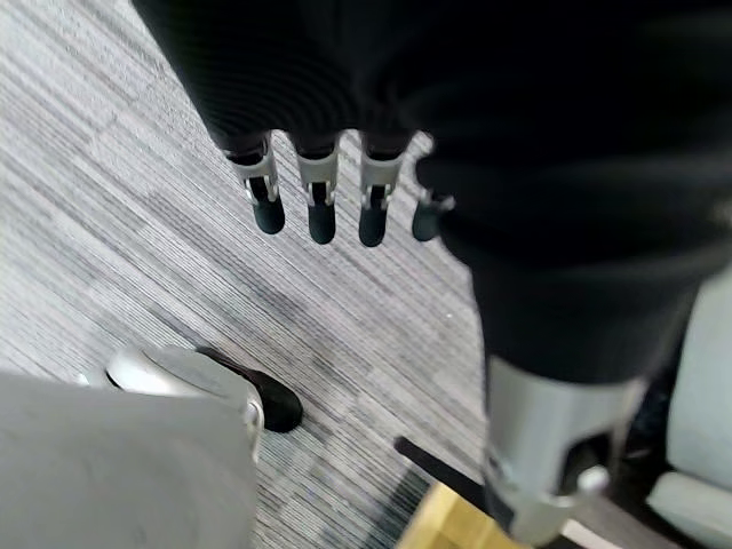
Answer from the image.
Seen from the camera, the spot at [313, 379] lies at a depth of 492 mm.
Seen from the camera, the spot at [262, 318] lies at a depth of 484 mm.
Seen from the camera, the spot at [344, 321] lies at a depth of 507 mm.
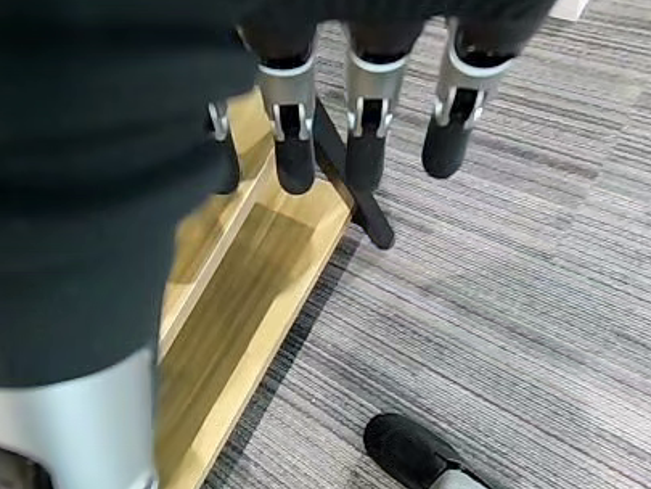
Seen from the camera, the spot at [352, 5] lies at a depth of 70 mm.
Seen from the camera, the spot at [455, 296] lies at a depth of 597 mm.
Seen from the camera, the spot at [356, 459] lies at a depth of 557 mm.
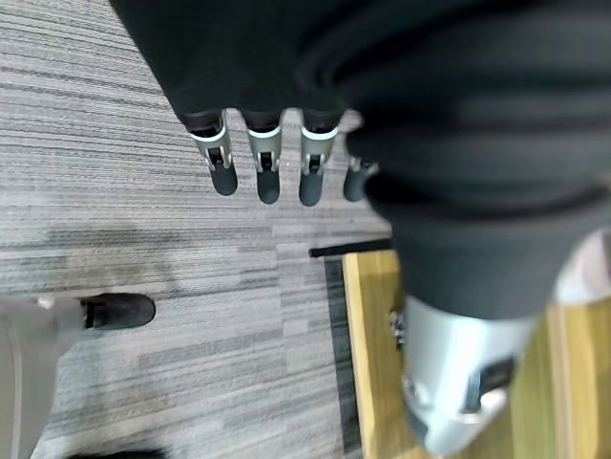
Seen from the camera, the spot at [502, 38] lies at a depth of 38 mm.
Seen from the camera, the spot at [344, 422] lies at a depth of 707 mm.
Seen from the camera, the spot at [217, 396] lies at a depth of 575 mm.
